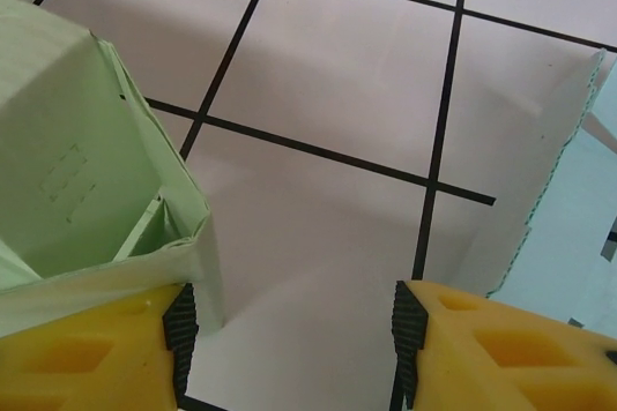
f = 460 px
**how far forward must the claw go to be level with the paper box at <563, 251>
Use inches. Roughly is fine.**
2 in

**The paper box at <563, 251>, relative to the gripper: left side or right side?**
Right

